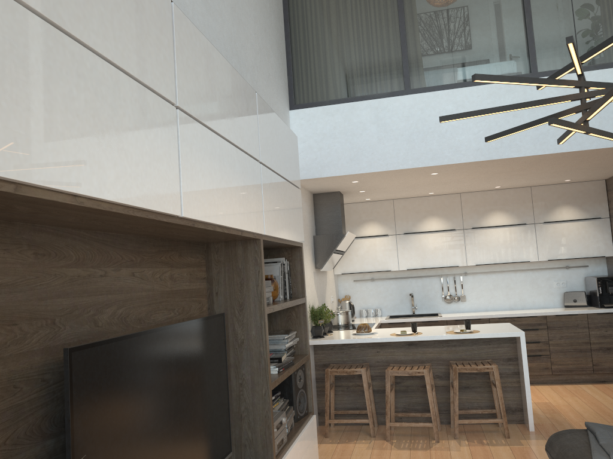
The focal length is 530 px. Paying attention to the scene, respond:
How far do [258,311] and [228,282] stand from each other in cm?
22

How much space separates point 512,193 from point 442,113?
2.34 m

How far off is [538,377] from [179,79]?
5.92m

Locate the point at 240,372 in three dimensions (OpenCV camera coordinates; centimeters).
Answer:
(-34, 74, 275)

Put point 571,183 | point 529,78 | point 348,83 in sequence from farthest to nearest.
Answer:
point 571,183 > point 348,83 > point 529,78

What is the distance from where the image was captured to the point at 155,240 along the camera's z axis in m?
2.32

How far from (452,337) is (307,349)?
169cm

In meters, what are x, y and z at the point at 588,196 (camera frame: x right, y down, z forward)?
(3.47, -0.41, 6.54)

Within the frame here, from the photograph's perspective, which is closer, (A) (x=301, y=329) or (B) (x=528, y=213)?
(A) (x=301, y=329)

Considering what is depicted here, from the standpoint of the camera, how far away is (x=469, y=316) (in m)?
6.47

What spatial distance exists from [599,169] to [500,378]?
8.52ft

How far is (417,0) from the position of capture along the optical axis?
510cm

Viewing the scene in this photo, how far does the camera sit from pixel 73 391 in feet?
4.89

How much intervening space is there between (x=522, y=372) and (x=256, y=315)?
2997 mm

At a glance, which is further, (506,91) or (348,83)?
(348,83)

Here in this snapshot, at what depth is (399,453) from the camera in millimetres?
4236

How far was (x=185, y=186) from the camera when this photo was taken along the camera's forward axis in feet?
6.12

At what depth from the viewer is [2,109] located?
3.44ft

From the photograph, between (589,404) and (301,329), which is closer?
(301,329)

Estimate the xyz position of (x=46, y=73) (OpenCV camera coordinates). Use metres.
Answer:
(-0.58, -0.35, 1.19)

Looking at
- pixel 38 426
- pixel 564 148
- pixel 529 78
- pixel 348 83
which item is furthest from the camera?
pixel 348 83

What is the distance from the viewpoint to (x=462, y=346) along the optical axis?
16.3 feet

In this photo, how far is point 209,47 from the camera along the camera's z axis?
2.22 metres
